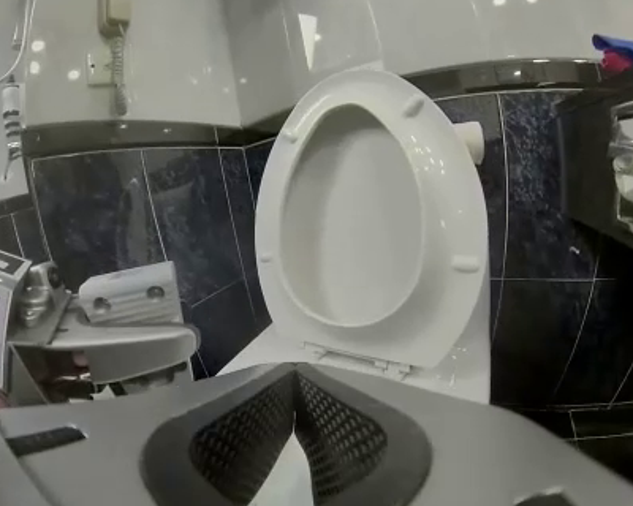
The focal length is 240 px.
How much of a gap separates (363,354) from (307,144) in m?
0.333

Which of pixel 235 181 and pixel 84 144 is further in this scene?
pixel 235 181

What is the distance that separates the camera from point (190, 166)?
540mm

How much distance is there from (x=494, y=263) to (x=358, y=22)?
2.101 ft

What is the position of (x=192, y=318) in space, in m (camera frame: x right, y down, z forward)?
(-0.321, 0.175, 0.566)

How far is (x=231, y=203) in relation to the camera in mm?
673

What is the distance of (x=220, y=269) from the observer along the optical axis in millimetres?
649

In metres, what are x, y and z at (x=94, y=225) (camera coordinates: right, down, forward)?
(-0.430, -0.050, 0.352)

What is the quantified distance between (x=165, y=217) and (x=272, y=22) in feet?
2.049

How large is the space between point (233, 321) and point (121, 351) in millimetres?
607

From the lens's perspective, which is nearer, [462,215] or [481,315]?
[462,215]

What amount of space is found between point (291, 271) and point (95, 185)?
0.423 metres

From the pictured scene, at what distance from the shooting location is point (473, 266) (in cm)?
25.8

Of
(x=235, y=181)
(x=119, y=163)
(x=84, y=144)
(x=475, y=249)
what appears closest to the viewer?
(x=475, y=249)

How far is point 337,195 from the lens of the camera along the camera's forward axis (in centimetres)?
38.4

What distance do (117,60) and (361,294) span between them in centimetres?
65.2

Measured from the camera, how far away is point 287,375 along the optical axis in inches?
3.96

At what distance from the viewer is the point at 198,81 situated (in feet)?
1.720

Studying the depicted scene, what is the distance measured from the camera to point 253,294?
77.6 cm

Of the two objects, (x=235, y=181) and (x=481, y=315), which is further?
(x=235, y=181)

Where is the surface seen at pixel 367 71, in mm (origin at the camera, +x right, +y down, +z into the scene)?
(82, -271, 304)

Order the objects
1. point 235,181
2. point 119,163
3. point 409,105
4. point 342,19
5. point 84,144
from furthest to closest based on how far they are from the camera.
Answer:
point 235,181
point 342,19
point 119,163
point 84,144
point 409,105

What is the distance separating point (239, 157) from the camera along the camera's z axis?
0.689 m
